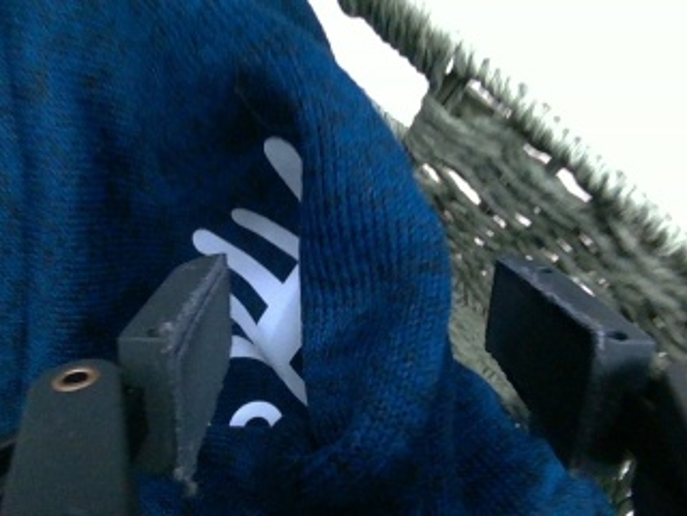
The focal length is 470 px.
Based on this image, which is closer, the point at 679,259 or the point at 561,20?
the point at 679,259

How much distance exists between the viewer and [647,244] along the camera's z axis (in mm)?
101

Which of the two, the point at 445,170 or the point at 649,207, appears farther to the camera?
the point at 445,170

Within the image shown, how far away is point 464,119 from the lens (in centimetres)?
11.6

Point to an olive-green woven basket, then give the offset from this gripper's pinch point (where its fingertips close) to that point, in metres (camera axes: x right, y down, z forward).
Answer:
[554, 181], offset (0.045, -0.025, -0.005)

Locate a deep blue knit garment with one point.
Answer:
(82, 194)

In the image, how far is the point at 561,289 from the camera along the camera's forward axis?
0.276 feet

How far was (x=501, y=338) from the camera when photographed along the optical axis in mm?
98

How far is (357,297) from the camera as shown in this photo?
8.6 cm

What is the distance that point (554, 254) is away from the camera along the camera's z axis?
0.13 meters

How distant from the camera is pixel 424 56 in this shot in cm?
11.0

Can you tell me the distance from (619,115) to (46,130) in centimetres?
25.6

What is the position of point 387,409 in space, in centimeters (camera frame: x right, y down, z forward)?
(0.7, 2.6, 8.0)

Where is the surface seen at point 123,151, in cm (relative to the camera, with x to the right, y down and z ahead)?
(-5.3, -2.6, 11.0)

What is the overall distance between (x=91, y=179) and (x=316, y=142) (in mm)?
57

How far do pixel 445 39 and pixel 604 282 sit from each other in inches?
2.86

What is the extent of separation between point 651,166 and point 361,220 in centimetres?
22.0

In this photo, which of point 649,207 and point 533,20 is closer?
point 649,207

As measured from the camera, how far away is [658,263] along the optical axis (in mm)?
102
